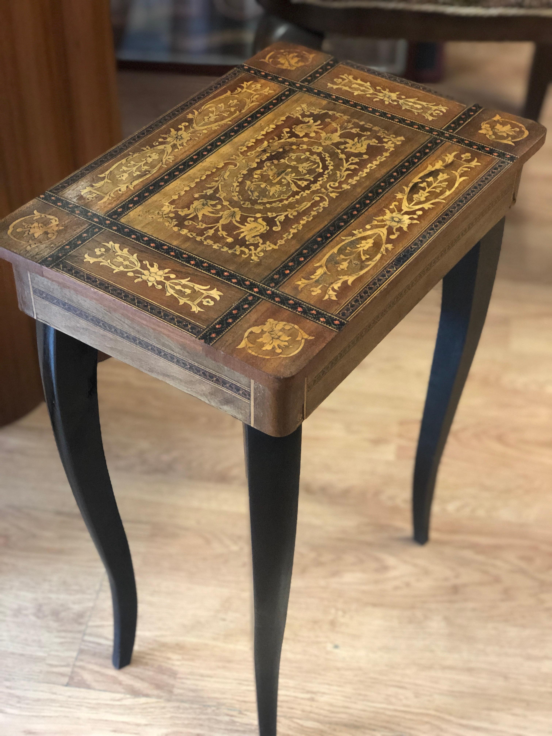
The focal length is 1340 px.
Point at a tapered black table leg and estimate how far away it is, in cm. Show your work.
Position in the image: (90, 467)
Opposite edges: (51, 328), (128, 661)
Size in pixels = √((128 - 51)² + (661 - 328)²) = 342 px
Actual size ≈ 29.0 cm
Distance from the camera = focal length · actual size / size in pixels = 1340 · 29.0 / 342 = 113.6 cm
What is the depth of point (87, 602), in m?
1.41
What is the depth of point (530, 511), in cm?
150.5
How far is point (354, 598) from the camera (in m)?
1.42
